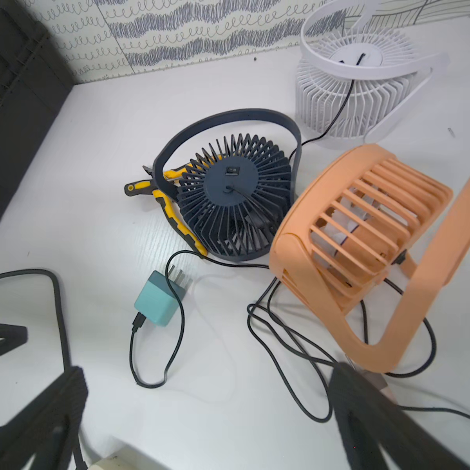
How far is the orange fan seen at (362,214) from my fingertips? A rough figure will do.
~143 mm
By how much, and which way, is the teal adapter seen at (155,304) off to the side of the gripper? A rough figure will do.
left: 57 mm
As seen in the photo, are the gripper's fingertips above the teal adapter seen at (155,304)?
no
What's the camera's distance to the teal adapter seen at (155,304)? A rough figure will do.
~291 mm
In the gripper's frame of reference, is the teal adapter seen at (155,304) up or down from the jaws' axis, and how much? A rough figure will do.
down: 111 mm
